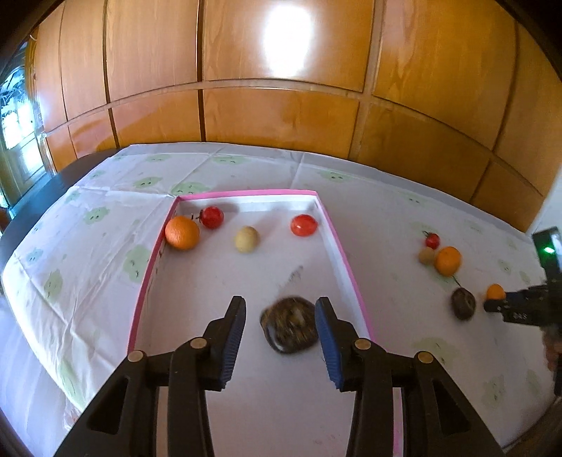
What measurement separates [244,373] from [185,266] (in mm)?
125

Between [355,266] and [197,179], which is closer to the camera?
[355,266]

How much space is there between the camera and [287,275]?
0.21 metres

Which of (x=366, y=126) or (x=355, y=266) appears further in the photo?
(x=366, y=126)

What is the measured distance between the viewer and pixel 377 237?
0.27m

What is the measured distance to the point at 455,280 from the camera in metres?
0.23

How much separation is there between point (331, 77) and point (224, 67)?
235mm

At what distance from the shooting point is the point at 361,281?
8.63 inches

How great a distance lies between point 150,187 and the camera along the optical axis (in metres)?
0.32

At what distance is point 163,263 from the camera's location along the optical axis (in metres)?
0.21

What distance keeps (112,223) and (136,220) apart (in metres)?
0.05

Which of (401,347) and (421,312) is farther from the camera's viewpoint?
(421,312)

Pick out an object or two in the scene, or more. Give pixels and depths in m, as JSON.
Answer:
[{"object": "blurred dark fruit", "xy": [290, 325], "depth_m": 0.152}]

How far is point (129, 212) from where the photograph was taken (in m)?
0.28

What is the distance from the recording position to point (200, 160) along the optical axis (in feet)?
1.28

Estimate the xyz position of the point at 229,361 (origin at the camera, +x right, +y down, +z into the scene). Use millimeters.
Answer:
(-21, 50, 82)

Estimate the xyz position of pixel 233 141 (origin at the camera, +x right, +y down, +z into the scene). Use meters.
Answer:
(-0.112, -0.255, 0.481)

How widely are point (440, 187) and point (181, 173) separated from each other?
597mm
